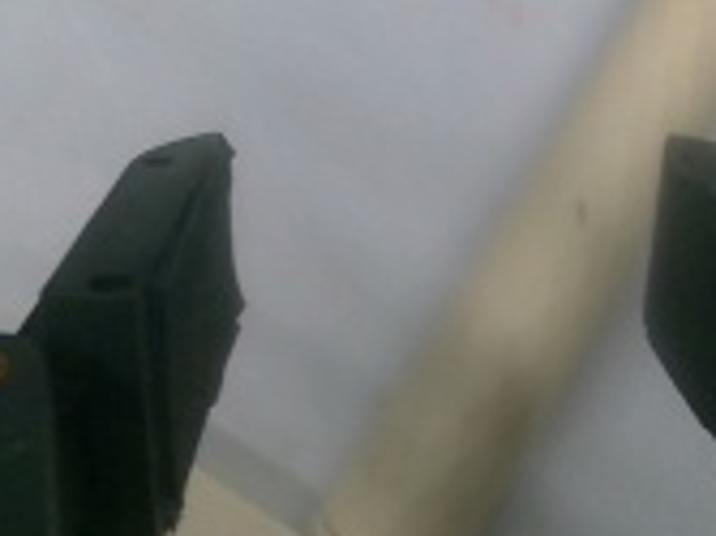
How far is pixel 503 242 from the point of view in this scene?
160 mm

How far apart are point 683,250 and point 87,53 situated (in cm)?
12.7

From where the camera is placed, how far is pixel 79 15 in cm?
18.2

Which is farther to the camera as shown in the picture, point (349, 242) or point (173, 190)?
point (349, 242)

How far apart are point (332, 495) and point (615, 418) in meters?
0.045

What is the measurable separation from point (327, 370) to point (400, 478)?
0.022 meters

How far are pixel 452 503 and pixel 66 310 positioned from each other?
8.1 cm

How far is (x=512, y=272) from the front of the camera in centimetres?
15.7

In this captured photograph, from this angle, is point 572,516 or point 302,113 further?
point 302,113

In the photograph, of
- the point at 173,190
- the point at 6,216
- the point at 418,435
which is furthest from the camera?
the point at 6,216

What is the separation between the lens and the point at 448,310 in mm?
155

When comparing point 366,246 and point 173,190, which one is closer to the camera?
point 173,190

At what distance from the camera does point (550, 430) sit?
0.147 meters

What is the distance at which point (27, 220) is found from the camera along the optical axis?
163 millimetres

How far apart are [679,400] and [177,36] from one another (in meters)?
0.112

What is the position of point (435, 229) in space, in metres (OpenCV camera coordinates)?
(0.013, -0.007, 0.161)

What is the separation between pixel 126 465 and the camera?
7.2 cm

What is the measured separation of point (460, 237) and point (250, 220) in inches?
1.44

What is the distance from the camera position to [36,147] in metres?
0.169

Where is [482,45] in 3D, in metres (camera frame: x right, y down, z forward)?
(0.024, -0.043, 0.178)

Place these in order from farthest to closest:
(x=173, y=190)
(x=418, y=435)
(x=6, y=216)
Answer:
1. (x=6, y=216)
2. (x=418, y=435)
3. (x=173, y=190)

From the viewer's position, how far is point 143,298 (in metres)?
0.072

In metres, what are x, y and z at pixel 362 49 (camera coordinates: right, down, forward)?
(0.001, -0.042, 0.177)
